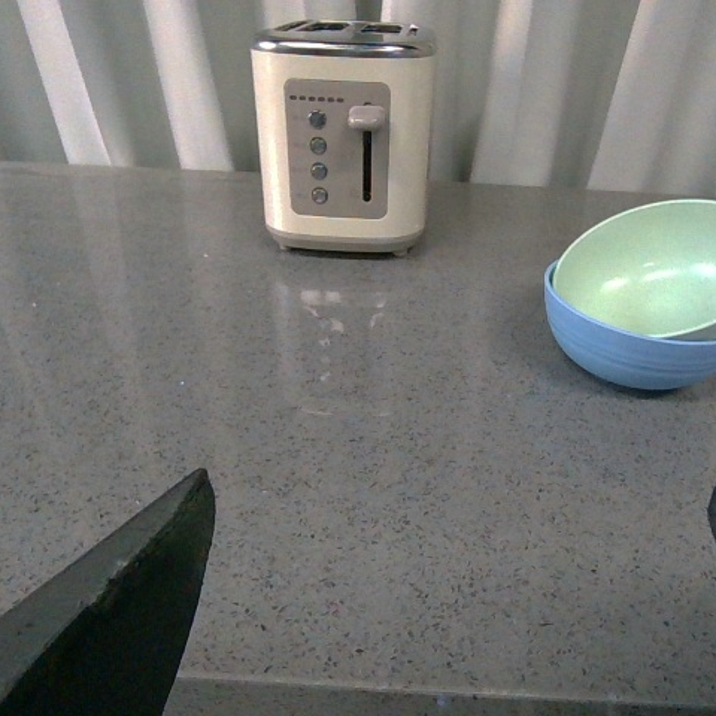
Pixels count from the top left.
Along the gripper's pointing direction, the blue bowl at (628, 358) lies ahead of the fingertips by 24 centimeters.
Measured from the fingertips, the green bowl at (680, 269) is 39 centimeters away.
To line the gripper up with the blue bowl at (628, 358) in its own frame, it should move 13 centimeters right and 11 centimeters down.
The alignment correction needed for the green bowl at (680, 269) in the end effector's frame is 19 centimeters right and 8 centimeters down.
